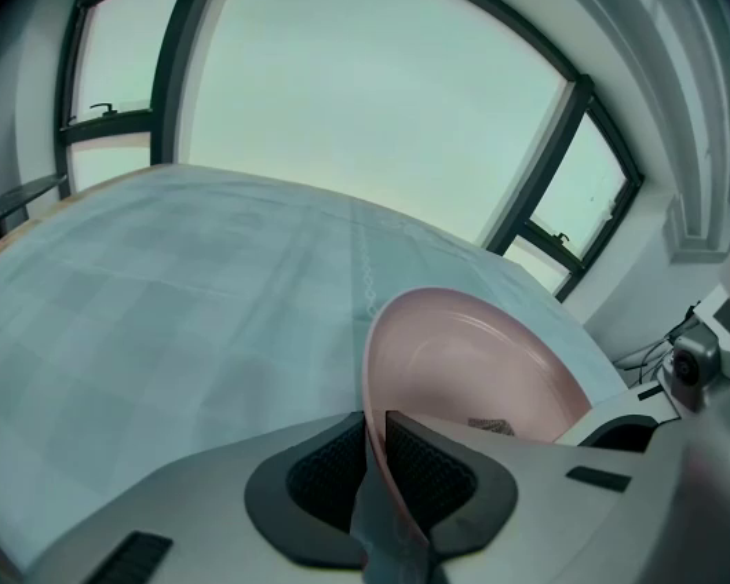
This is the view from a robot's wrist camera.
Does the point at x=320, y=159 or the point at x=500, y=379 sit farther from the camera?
the point at x=320, y=159

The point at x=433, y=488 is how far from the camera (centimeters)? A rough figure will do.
6 cm

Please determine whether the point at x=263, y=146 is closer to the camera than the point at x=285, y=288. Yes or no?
no

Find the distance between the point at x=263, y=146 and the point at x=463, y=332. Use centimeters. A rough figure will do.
99 cm

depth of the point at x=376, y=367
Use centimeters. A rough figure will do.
13 cm

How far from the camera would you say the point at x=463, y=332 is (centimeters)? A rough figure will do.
20 cm

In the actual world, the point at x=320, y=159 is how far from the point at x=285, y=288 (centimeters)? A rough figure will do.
82 cm

